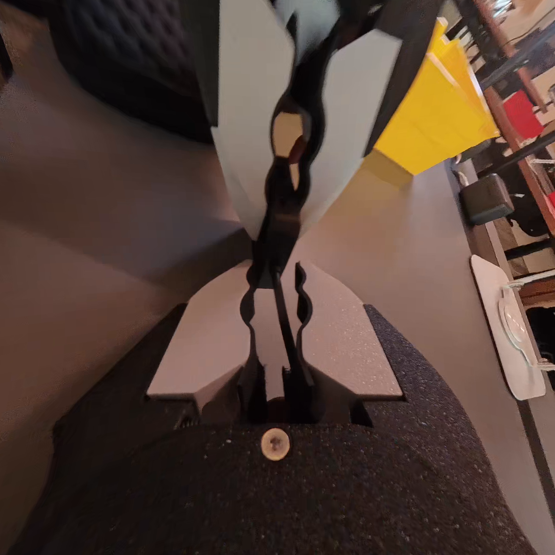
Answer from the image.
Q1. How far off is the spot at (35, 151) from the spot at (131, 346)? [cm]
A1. Approximately 11 centimeters

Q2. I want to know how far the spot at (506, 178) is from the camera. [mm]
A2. Approximately 1450 millimeters

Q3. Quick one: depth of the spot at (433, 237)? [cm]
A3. Approximately 35 centimeters

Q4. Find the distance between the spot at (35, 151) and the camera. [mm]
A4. Approximately 124 millimeters

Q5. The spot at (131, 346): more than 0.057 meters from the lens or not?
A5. Yes

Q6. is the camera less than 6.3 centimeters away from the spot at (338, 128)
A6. No

